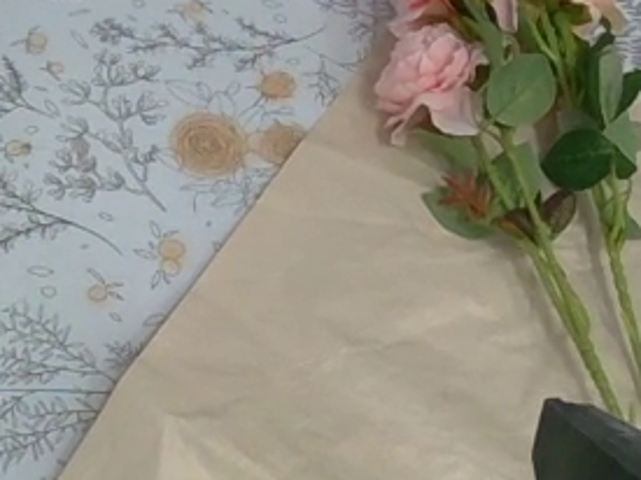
**Estimate how far from the lens the spot at pixel x=565, y=138 is. A rough figure will do.**
53 centimeters.

**the depth at the spot at pixel x=192, y=231? A rough figure will do.**
49 centimeters.

**What's the distance from my viewpoint to the spot at pixel x=245, y=154? A rough figure will do.**
52 centimeters.

**What's nearer the camera in this picture, the spot at pixel x=96, y=455 or the spot at pixel x=532, y=380?**
The spot at pixel x=96, y=455.

**What's the depth to the spot at pixel x=555, y=185? A rough figure will do.**
54 centimeters.

**Find the real distance, not the image one, between the spot at pixel x=532, y=380 and the spot at pixel x=245, y=154. A rough figure will do.**
18 centimeters.

**how far away is the spot at pixel x=129, y=124 from the camera in this shot
A rough figure will do.**
51 centimeters.

